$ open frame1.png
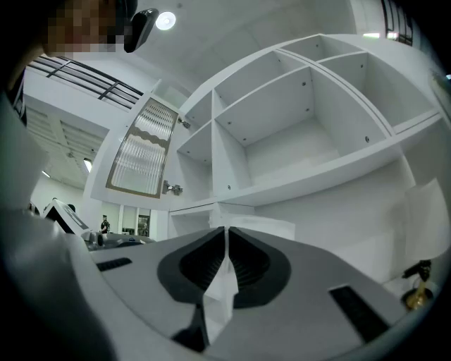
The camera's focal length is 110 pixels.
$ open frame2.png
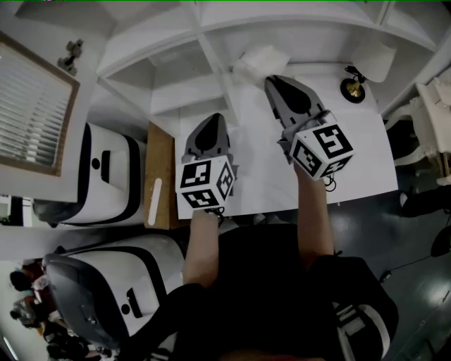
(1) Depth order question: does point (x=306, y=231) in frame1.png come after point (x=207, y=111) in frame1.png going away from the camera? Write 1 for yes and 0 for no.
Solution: 0
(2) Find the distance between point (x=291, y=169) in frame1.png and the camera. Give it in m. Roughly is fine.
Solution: 0.41
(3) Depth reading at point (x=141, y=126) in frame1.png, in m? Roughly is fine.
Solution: 0.41
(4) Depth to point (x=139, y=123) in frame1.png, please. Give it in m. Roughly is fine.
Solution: 0.41
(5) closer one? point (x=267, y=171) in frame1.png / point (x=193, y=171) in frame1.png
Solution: point (x=267, y=171) in frame1.png
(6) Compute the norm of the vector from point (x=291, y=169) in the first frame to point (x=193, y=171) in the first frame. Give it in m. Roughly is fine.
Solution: 0.51
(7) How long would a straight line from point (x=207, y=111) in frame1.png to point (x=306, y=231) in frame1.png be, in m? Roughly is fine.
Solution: 0.86
